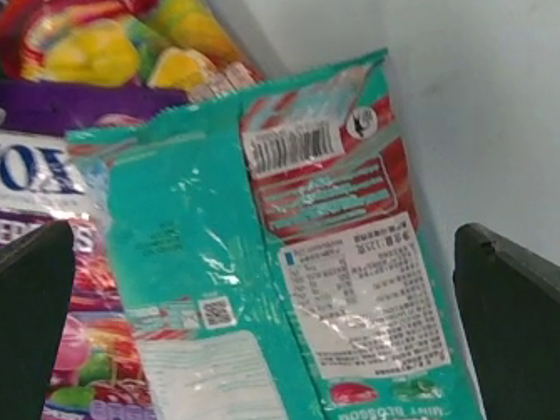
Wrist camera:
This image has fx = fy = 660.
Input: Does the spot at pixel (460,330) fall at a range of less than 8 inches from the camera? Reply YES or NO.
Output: NO
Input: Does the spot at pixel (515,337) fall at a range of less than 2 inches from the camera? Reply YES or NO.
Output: NO
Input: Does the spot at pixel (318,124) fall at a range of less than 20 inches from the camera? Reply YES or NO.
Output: YES
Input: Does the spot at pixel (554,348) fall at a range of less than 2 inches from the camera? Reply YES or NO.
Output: NO
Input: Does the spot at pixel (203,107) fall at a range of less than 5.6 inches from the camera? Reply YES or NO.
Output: NO
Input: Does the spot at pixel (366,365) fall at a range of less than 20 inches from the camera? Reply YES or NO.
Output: YES
